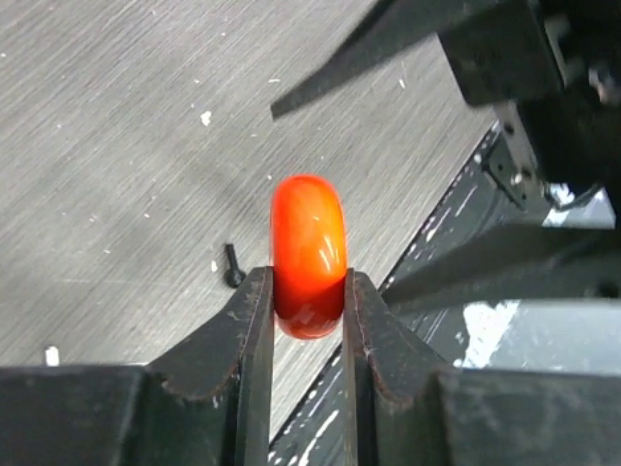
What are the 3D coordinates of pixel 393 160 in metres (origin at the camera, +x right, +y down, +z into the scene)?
(0.071, -0.062, 0.444)

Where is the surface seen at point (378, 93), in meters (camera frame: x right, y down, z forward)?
(0.058, -0.120, 0.443)

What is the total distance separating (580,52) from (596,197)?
1.477ft

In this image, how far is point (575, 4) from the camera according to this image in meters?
0.17

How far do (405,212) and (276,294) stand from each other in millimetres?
339

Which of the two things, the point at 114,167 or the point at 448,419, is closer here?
the point at 448,419

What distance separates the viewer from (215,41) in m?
0.38

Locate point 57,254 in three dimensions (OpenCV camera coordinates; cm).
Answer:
(-15.6, 1.4, 32.0)

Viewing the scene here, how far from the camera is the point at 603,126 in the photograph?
0.542 feet

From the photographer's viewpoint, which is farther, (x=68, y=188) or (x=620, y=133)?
(x=68, y=188)

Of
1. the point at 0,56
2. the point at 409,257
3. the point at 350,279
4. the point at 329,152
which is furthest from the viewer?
the point at 409,257

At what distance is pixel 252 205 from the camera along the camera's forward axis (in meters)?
0.38

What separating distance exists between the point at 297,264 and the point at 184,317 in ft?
0.78

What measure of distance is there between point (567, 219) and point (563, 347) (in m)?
0.13

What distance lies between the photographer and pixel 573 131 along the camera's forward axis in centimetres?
19.1

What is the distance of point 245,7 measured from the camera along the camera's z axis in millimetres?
394

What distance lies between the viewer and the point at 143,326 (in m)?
0.34

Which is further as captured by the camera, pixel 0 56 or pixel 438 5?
pixel 0 56

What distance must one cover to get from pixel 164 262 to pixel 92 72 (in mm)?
135

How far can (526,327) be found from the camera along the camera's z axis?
1.622 feet

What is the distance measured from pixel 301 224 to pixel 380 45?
0.210ft

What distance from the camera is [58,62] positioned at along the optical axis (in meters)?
0.33

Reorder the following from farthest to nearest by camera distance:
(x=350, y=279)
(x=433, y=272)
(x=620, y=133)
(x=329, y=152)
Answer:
(x=329, y=152) → (x=433, y=272) → (x=620, y=133) → (x=350, y=279)
